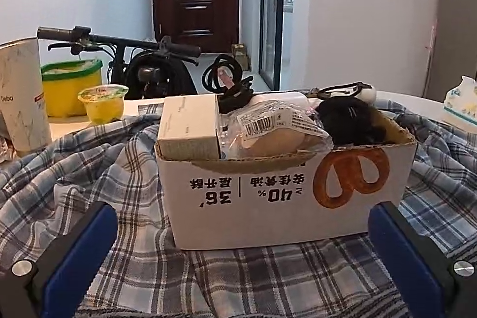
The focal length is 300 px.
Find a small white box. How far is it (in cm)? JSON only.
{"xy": [190, 125], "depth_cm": 21.4}
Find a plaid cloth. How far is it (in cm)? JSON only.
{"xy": [56, 177], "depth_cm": 29.0}
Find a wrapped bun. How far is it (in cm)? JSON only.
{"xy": [273, 130], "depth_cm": 22.0}
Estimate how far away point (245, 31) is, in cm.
381.0
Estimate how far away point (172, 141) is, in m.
0.204
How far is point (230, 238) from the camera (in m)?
0.239
